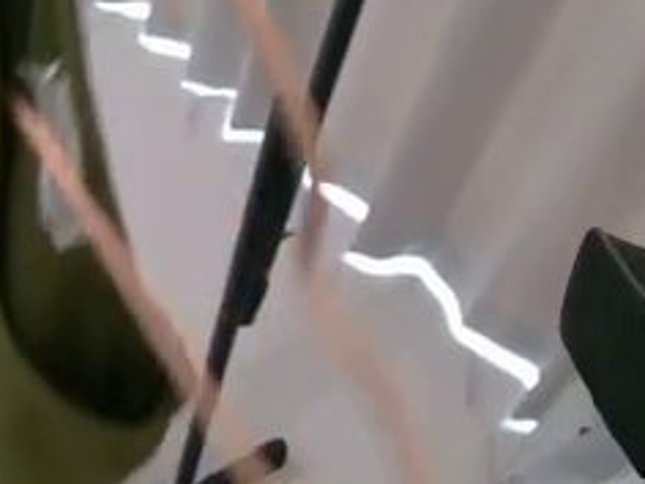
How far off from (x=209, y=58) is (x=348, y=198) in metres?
0.402

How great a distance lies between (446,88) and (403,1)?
14.8 centimetres

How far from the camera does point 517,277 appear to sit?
142.3 centimetres

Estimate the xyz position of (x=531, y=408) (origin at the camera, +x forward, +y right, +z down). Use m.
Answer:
(1.483, 0.330, 0.271)

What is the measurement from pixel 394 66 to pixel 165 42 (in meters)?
0.606

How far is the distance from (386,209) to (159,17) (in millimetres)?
662

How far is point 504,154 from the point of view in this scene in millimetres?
1356

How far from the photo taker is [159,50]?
1.855 m

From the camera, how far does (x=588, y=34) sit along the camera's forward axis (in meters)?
1.167

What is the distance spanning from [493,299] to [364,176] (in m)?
0.306

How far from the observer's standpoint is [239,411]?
1.336 meters

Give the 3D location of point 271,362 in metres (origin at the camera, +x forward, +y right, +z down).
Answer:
(1.419, -0.084, 0.194)

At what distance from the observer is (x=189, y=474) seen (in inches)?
47.72

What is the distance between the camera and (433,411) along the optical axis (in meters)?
1.436

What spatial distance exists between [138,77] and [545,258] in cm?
90.1

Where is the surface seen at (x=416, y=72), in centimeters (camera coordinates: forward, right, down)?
(139.9, 13.7, -25.8)

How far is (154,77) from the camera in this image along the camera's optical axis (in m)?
1.809

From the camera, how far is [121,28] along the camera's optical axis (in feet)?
6.194
